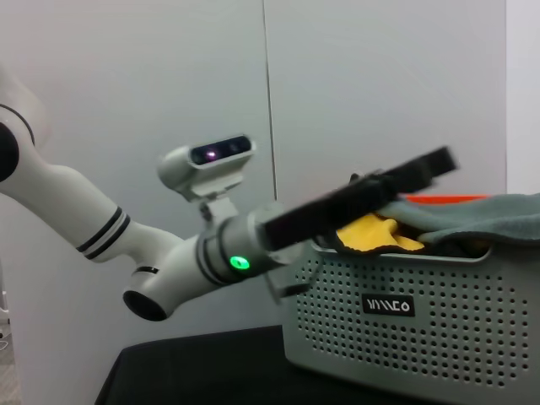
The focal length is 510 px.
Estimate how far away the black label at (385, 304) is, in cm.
53.9
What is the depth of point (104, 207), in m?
0.476
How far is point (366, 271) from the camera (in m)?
0.540
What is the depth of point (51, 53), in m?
0.699
